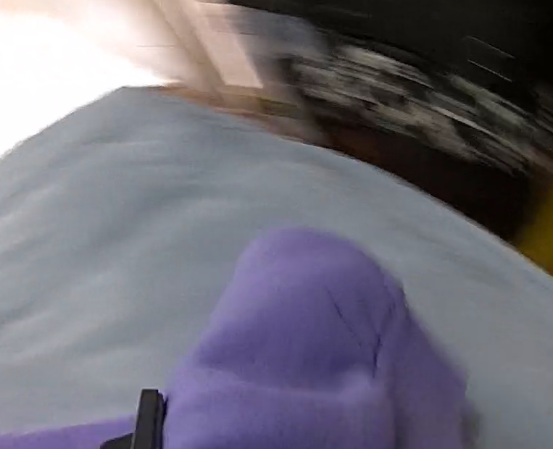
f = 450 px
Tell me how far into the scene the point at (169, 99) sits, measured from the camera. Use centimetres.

75

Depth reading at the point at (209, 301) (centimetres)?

35

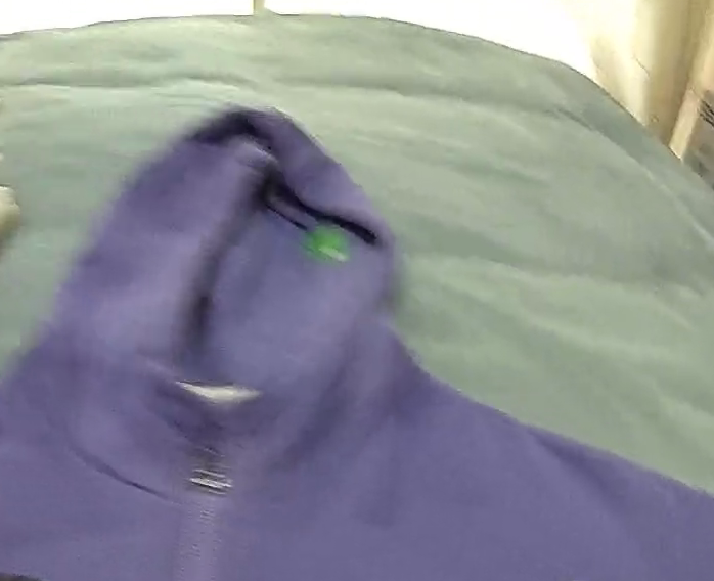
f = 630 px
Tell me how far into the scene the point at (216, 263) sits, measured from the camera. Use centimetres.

35

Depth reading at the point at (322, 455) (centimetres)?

27

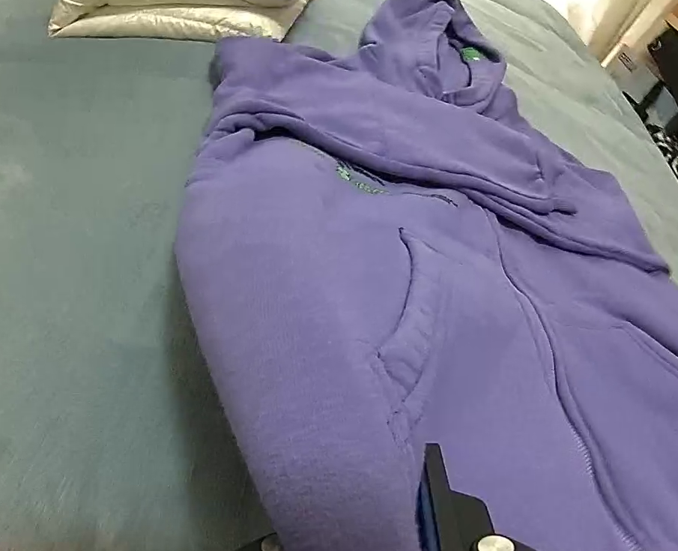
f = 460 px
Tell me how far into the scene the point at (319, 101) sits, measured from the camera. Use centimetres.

35

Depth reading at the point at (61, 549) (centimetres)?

15

